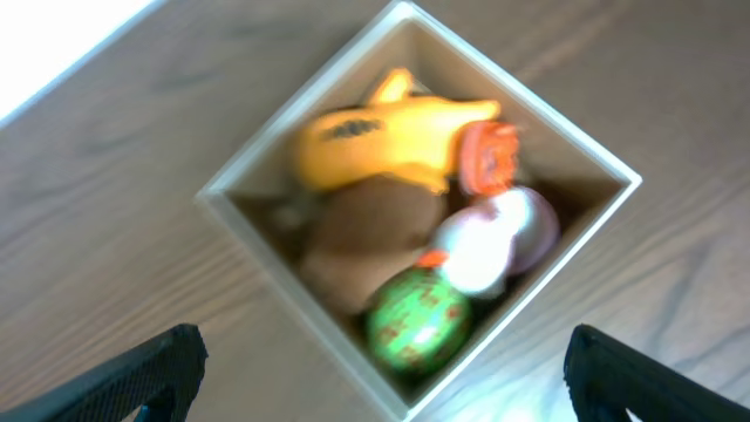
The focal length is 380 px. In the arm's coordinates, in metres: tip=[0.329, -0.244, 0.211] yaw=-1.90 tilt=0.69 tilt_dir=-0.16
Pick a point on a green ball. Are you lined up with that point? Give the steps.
Green ball: pixel (418, 319)
Where the gripper would land if lowered vertically: (407, 318)
Offset right in the image ≈ 0.007 m
Offset up in the image ≈ -0.001 m
Image right, in the arm's axes = (cos(yaw), sin(yaw)) = (cos(-1.90), sin(-1.90)) = (-0.323, -0.946)
Image up, in the arm's axes = (-sin(yaw), cos(yaw)) = (0.946, -0.323)
Move = offset right × image right + offset up × image up = 0.007 × (-0.323, -0.946) + (-0.001) × (0.946, -0.323) = (-0.003, -0.006) m
Target = tip + move = (0.329, -0.244) + (-0.003, -0.006) = (0.326, -0.250) m
Length of the move = √((-0.003)² + (-0.006)²) = 0.007 m
Lined up (within 0.02 m)? 0.007 < 0.02, so yes
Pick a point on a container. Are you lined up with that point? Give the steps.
Container: pixel (238, 223)
Where the gripper would land if lowered vertically: (407, 318)
Offset right in the image ≈ -0.106 m
Offset up in the image ≈ 0.058 m
Image right, in the arm's axes = (cos(yaw), sin(yaw)) = (cos(-1.90), sin(-1.90)) = (-0.323, -0.946)
Image up, in the arm's axes = (-sin(yaw), cos(yaw)) = (0.946, -0.323)
Move = offset right × image right + offset up × image up = -0.106 × (-0.323, -0.946) + 0.058 × (0.946, -0.323) = (0.089, 0.082) m
Target = tip + move = (0.329, -0.244) + (0.089, 0.082) = (0.418, -0.162) m
Length of the move = √(0.089² + 0.082²) = 0.121 m
Lined up (within 0.02 m)? 0.121 ≥ 0.02, so no
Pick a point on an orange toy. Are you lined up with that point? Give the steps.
Orange toy: pixel (486, 158)
Where the gripper would land if lowered vertically: (407, 318)
Offset right in the image ≈ 0.055 m
Offset up in the image ≈ 0.105 m
Image right, in the arm's axes = (cos(yaw), sin(yaw)) = (cos(-1.90), sin(-1.90)) = (-0.323, -0.946)
Image up, in the arm's axes = (-sin(yaw), cos(yaw)) = (0.946, -0.323)
Move = offset right × image right + offset up × image up = 0.055 × (-0.323, -0.946) + 0.105 × (0.946, -0.323) = (0.082, -0.086) m
Target = tip + move = (0.329, -0.244) + (0.082, -0.086) = (0.411, -0.330) m
Length of the move = √(0.082² + (-0.086)²) = 0.119 m
Lined up (within 0.02 m)? 0.119 ≥ 0.02, so no
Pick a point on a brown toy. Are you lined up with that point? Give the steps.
Brown toy: pixel (369, 235)
Where the gripper would land if lowered vertically: (407, 318)
Offset right in the image ≈ -0.024 m
Offset up in the image ≈ 0.052 m
Image right, in the arm's axes = (cos(yaw), sin(yaw)) = (cos(-1.90), sin(-1.90)) = (-0.323, -0.946)
Image up, in the arm's axes = (-sin(yaw), cos(yaw)) = (0.946, -0.323)
Move = offset right × image right + offset up × image up = -0.024 × (-0.323, -0.946) + 0.052 × (0.946, -0.323) = (0.057, 0.006) m
Target = tip + move = (0.329, -0.244) + (0.057, 0.006) = (0.386, -0.238) m
Length of the move = √(0.057² + 0.006²) = 0.057 m
Lined up (within 0.02 m)? 0.057 ≥ 0.02, so no
